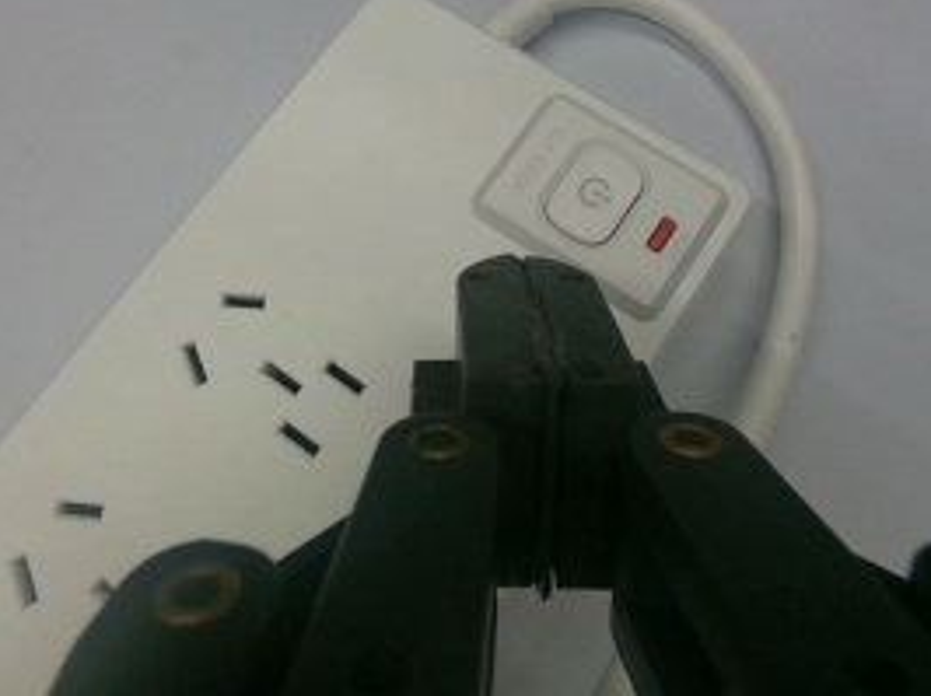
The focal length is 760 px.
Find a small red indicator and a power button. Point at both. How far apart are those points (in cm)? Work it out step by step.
Small red indicator: at (663, 232), depth ~ 13.4 cm
Power button: at (589, 190), depth ~ 13.6 cm
Gap in the image plane ~ 1.5 cm
Depth gap = 13.6 - 13.4 = 0.2 cm
Distance = sqrt(gap in the image plane**2 + depth gap**2) = sqrt(1.5**2 + 0.2**2) = 1.5 cm
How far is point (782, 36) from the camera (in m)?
0.17
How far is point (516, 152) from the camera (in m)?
0.14
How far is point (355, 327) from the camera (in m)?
0.13
